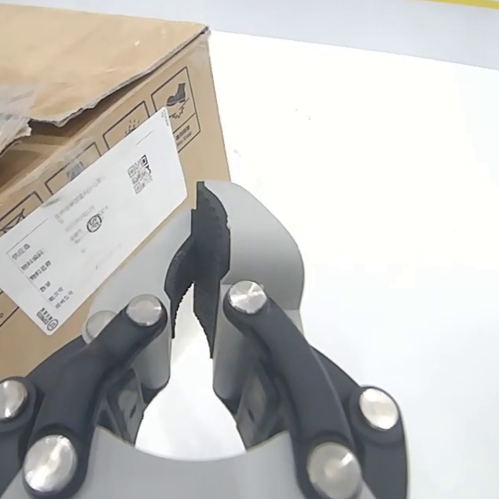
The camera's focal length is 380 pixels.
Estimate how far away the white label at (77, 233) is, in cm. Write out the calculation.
Physical size ≈ 12.7 cm
Endpoints: (11, 299), (174, 138)
Size in the image = √((174 − 11)² + (299 − 138)²) = 229 px
Depth = focal length × physical size ÷ size in the image = 380 × 12.7 ÷ 229 = 21.1 cm
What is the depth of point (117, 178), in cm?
21.0
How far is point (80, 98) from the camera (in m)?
0.184
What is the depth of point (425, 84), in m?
0.411
